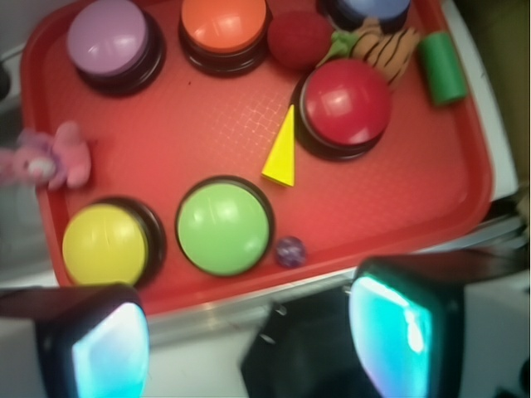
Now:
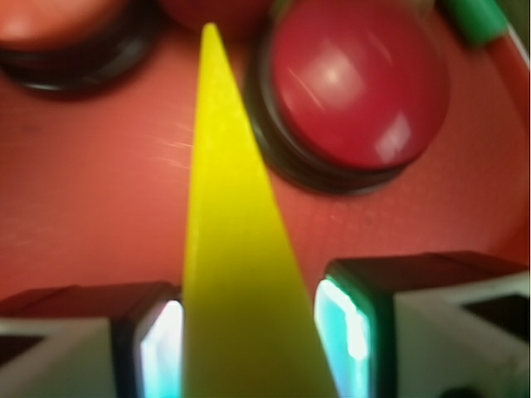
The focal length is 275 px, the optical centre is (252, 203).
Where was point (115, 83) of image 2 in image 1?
[234, 74]
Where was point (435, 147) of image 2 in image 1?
[393, 156]
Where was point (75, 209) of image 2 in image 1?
[197, 128]
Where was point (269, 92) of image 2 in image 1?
[306, 100]
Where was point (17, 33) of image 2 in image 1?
[202, 38]
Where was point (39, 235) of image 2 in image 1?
[175, 135]
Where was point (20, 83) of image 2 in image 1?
[187, 59]
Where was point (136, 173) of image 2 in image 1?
[231, 121]
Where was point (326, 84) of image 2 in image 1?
[332, 103]
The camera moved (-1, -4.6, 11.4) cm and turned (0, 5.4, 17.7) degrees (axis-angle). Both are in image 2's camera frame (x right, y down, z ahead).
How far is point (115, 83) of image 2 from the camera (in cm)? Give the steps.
Match in image 1: (234, 74)
Lens distortion: small
Corrected for the turn = (234, 74) rotated by (0, -5.4, -17.7) degrees = (169, 88)
Shift in x = 169 - 115 = 54 px
Pixels from centre = 169 - 252 = -83 px
Depth = (focal length × move right - pixels from centre × move ahead) / shift = (275 × (-1) - (-83) × 11.4) / 54 = (-275 - (-946.2)) / 54 = 671.2 / 54 = 12.4 cm
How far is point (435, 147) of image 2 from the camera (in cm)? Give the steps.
Match in image 1: (393, 156)
Lens distortion: too large to triangulate
Estimated depth ≈ 13.7 cm
